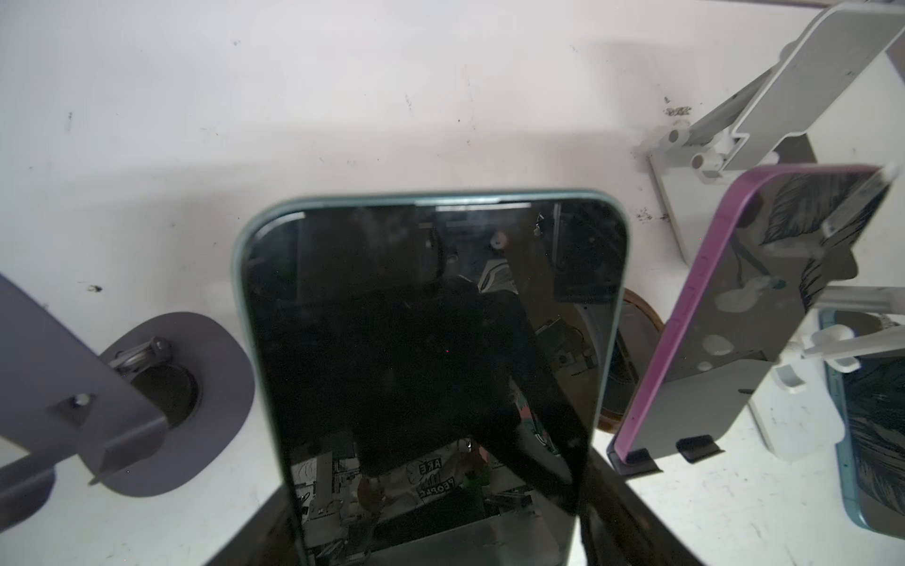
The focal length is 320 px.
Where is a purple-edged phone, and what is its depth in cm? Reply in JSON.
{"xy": [768, 260], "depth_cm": 11.9}
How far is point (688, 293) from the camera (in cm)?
12.1
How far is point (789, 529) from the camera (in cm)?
20.8
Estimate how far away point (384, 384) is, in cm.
6.1
